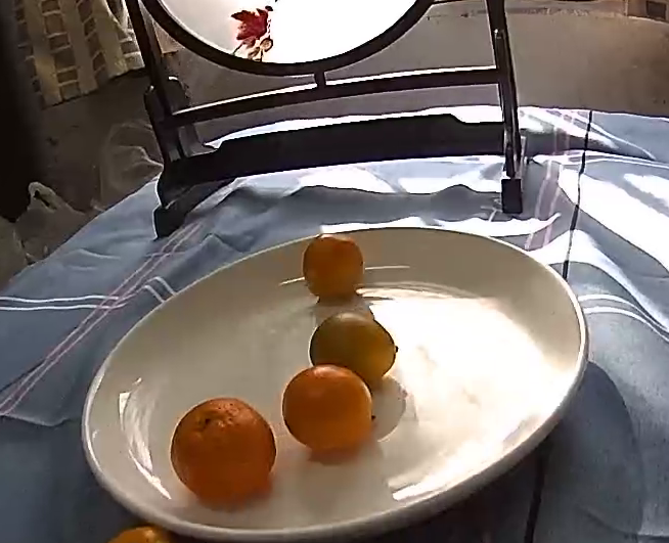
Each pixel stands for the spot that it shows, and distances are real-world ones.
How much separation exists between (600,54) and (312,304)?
98.1 centimetres

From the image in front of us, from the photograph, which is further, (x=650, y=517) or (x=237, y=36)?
(x=237, y=36)

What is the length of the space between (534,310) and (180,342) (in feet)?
0.685

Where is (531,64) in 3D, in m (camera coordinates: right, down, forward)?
(0.374, -0.426, 1.161)

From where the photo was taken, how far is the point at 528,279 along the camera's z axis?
0.338 meters

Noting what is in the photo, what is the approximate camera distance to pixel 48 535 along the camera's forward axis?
0.881 ft

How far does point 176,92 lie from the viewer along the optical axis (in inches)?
26.03

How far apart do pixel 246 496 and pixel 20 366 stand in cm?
27.2

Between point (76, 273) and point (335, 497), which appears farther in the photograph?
point (76, 273)

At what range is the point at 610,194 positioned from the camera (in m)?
0.512

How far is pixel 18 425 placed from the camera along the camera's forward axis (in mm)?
367

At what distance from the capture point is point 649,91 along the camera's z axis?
3.549ft

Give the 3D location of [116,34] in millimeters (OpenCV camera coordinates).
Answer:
(-444, -527, 1217)

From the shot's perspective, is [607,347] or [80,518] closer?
[80,518]

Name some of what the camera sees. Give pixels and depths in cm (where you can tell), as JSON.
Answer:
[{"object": "white plate", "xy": [477, 451]}, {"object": "greenish fruit", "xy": [354, 346], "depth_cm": 30.2}, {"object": "small orange", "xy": [333, 267], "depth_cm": 39.1}]

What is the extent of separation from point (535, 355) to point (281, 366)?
138 millimetres

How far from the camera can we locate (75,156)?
1613 millimetres

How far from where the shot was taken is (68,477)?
304 millimetres
